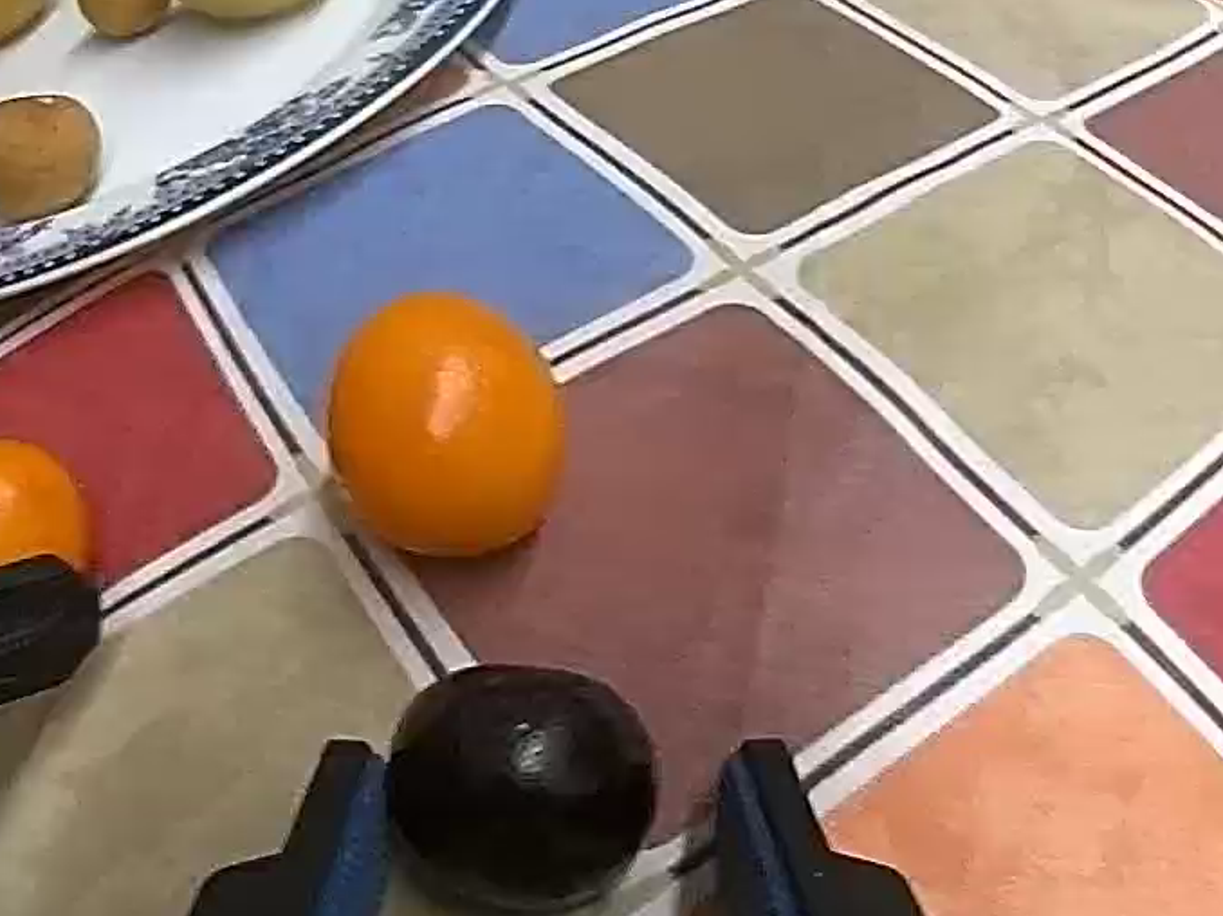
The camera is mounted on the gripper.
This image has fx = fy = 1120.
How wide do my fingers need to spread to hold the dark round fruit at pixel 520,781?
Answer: 0.029 metres.
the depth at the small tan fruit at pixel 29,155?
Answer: 0.201 metres.
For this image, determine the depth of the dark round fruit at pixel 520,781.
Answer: 0.111 metres.
